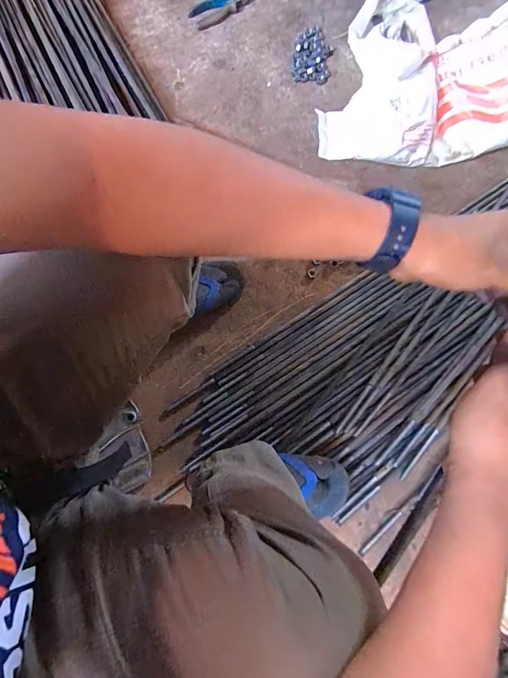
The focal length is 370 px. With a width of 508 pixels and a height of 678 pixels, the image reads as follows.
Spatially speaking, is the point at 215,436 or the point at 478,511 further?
the point at 215,436

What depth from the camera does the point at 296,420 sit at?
697mm

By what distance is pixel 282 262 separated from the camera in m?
0.761

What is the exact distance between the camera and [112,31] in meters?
0.878

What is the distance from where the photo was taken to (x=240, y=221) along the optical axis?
0.242 meters

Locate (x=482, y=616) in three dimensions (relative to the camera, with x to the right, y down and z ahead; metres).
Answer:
(0.114, 0.138, 0.188)

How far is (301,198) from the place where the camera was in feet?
0.759

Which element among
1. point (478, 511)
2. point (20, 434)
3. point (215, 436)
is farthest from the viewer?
point (215, 436)

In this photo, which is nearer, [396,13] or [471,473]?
[471,473]

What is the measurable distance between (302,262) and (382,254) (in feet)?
1.701

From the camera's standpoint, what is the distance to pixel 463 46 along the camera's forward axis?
732 millimetres

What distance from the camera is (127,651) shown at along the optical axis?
247 millimetres

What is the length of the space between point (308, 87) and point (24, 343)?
2.848 feet

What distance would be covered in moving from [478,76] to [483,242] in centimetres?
76.7

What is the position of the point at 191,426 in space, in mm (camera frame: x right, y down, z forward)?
(-116, 161, 694)

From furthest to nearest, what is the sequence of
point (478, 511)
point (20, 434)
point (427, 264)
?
point (20, 434) → point (427, 264) → point (478, 511)

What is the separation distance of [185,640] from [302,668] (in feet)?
0.238

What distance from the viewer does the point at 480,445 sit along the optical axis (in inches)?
8.87

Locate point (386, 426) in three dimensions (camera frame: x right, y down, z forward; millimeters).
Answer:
(246, 161, 687)

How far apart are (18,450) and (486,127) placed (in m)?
0.991

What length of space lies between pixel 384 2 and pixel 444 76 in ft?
0.628

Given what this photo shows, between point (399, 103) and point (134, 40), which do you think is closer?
point (399, 103)

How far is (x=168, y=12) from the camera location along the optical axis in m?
0.870
